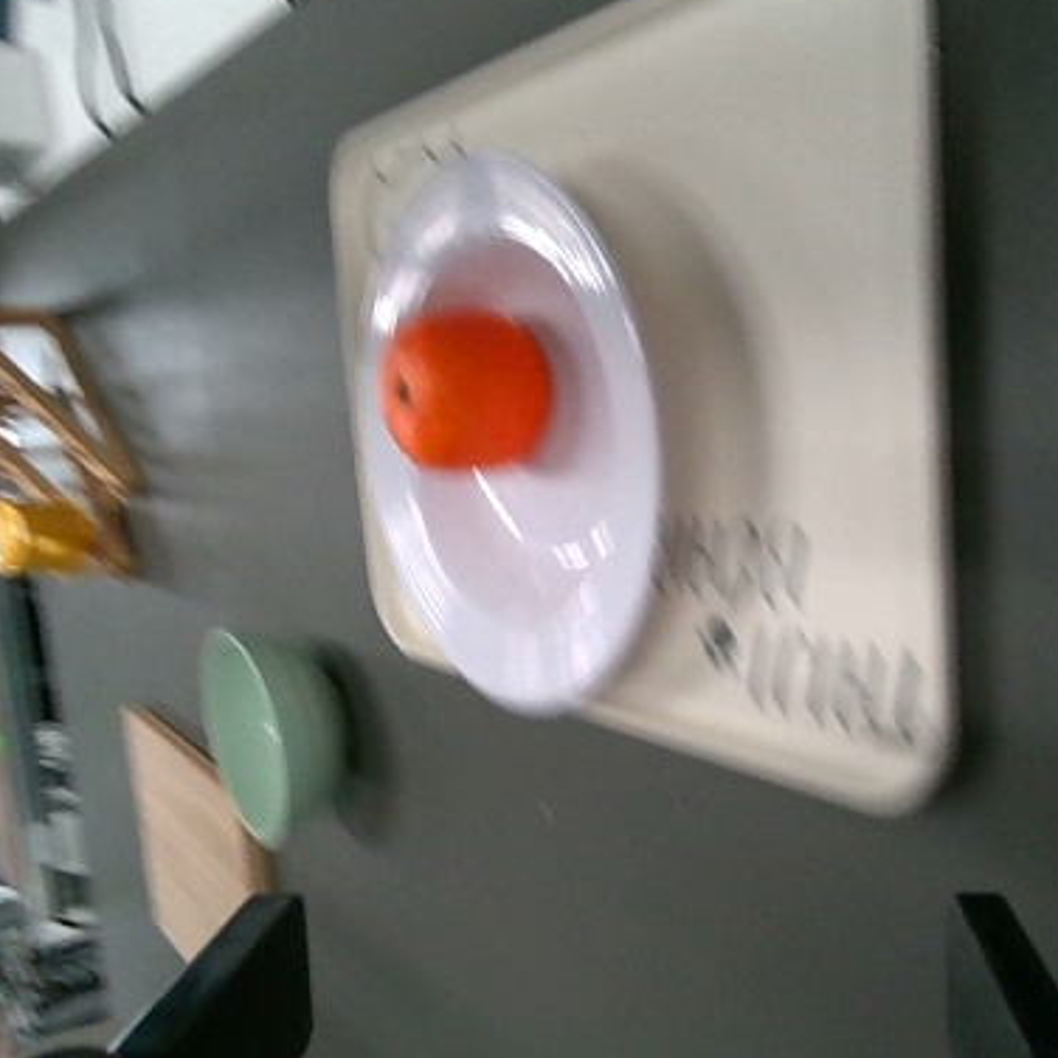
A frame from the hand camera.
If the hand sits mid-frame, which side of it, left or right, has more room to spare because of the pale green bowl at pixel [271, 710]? Right.
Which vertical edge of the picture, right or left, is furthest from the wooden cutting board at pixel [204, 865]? Right.
